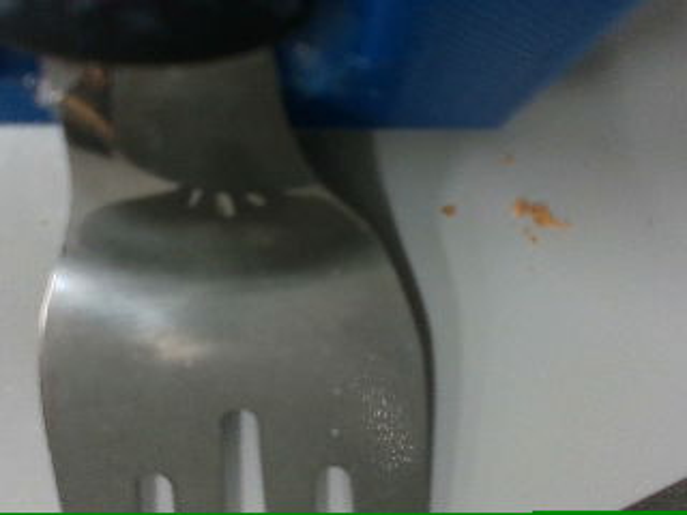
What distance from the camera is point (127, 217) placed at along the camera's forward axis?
0.234ft

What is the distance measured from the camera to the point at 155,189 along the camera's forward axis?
0.070 metres

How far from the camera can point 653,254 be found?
7.5 cm

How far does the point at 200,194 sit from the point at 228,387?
0.023 meters

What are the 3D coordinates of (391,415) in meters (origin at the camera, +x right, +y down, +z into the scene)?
(0.005, 0.020, 0.080)

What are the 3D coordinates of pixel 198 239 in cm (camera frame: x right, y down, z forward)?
(-1.7, -0.2, 7.2)

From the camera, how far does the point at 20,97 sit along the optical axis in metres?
0.066

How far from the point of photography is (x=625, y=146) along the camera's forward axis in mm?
71

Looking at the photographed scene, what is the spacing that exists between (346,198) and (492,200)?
1.6cm

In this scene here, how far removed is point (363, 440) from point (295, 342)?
1.5cm

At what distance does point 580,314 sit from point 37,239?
0.061 meters

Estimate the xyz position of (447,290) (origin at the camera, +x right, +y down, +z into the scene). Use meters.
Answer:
(0.011, 0.004, 0.075)

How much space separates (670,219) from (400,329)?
1.28 inches

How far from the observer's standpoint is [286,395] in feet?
0.258

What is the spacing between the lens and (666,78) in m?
0.069

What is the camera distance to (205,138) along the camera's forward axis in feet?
0.223

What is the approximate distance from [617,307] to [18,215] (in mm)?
67

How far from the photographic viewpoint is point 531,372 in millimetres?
78
